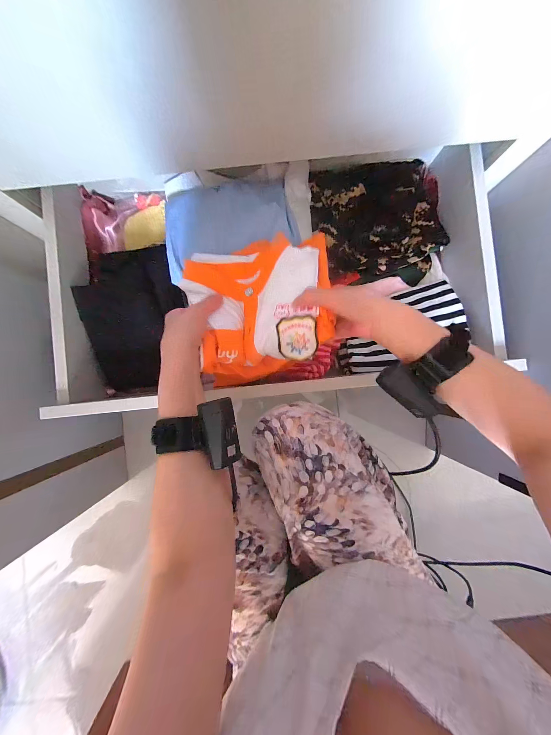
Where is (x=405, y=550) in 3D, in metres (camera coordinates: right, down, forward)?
(0.177, 0.250, 0.339)

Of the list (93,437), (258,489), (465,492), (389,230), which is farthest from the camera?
(465,492)

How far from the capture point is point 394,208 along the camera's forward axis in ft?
1.458

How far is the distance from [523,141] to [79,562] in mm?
1895

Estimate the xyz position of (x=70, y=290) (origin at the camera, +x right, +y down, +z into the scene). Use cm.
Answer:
(-33.3, -12.5, 40.2)

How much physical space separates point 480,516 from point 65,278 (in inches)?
35.83

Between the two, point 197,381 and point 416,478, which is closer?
point 197,381

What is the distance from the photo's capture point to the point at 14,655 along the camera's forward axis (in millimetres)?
603

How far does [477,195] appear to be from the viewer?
39.0cm

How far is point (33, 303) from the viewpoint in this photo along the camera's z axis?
423 millimetres

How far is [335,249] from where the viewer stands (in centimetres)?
44.4

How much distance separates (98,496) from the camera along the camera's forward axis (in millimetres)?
531

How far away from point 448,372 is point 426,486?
0.483m

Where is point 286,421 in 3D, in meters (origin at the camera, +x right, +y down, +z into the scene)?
(0.014, 0.066, 0.304)

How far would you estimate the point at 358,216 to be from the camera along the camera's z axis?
17.55 inches

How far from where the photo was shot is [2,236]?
37.9 cm

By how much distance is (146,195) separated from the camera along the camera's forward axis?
0.473 m

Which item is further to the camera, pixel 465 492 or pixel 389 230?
pixel 465 492

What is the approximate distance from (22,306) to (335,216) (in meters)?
0.545

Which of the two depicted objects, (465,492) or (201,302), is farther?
(465,492)

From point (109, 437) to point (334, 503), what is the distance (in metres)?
0.494

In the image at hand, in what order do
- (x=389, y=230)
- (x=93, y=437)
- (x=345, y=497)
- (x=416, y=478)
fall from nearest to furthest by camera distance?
(x=345, y=497), (x=389, y=230), (x=93, y=437), (x=416, y=478)

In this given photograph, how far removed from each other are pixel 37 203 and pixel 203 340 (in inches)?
14.10
